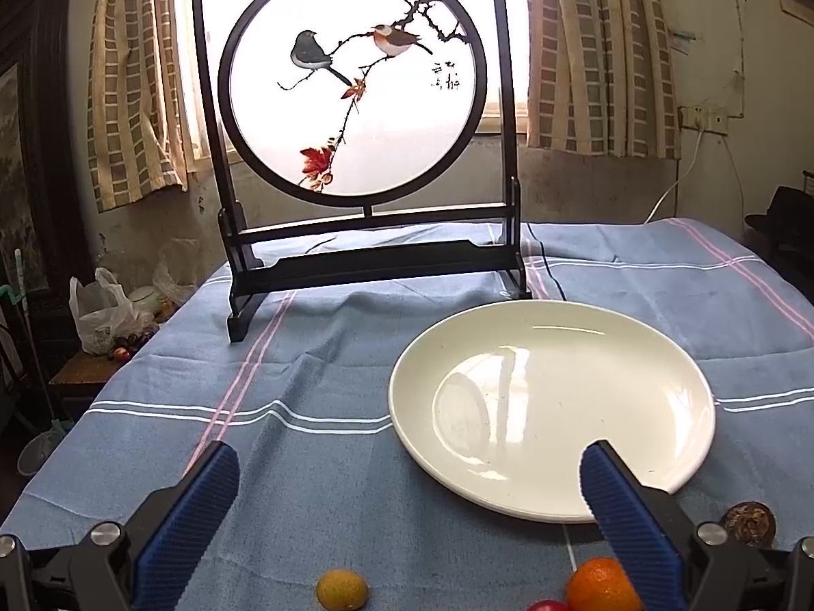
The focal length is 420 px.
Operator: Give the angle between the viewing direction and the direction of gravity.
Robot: 63 deg
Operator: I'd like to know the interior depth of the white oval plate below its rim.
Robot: 0.03 m
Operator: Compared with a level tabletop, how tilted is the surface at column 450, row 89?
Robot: 88 deg
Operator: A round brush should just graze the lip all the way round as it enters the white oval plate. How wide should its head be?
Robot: 0.24 m
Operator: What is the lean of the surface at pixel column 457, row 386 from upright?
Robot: 85 deg
